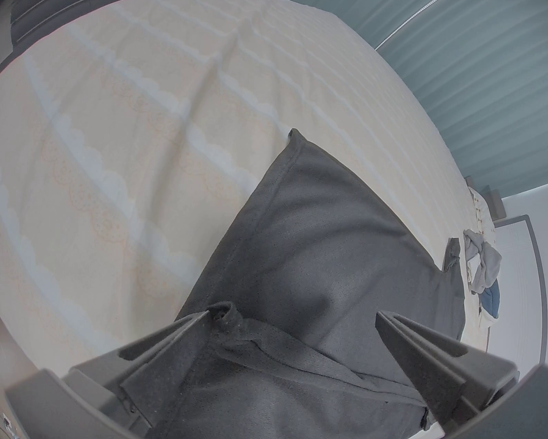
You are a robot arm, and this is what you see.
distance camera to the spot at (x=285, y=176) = 14.8 centimeters
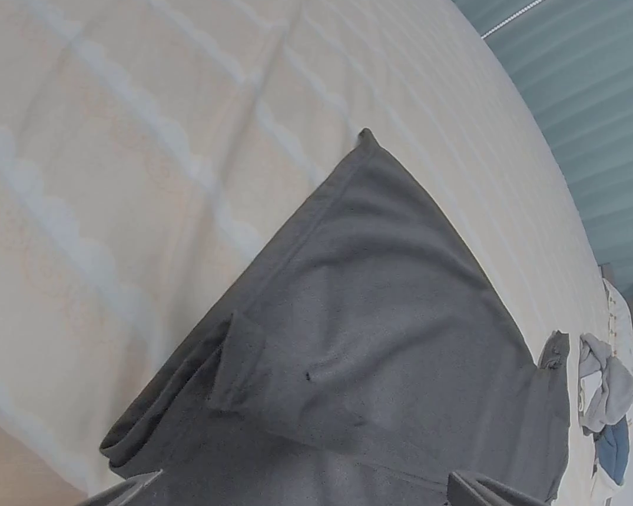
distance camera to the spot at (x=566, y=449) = 36.7 centimeters
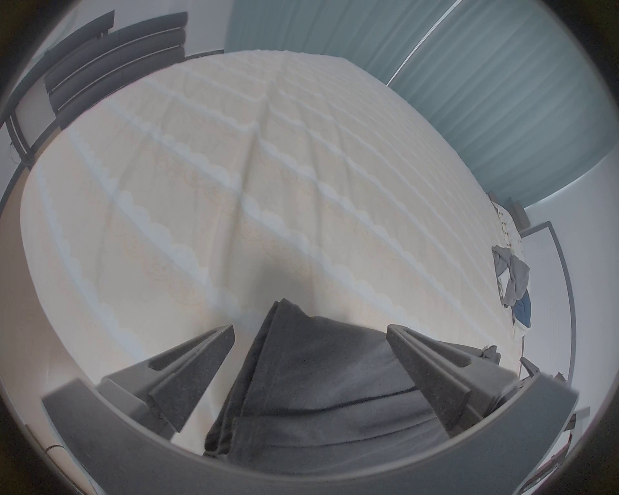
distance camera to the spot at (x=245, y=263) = 12.7 centimeters
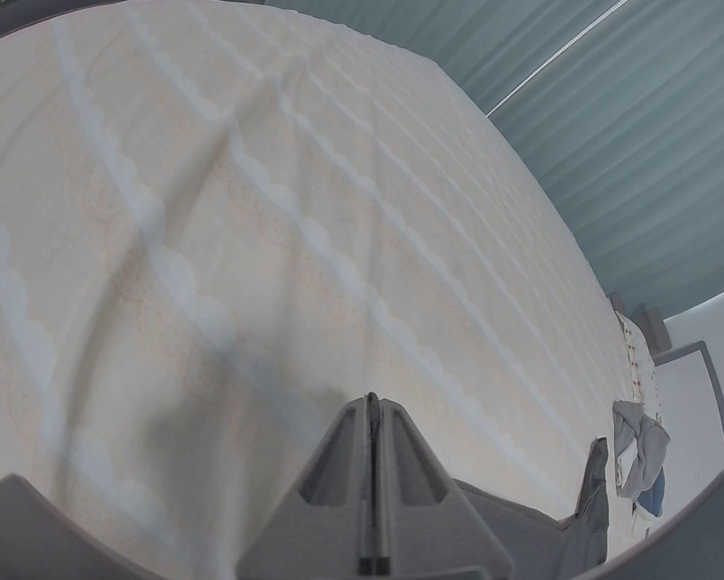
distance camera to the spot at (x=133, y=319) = 8.8 centimeters
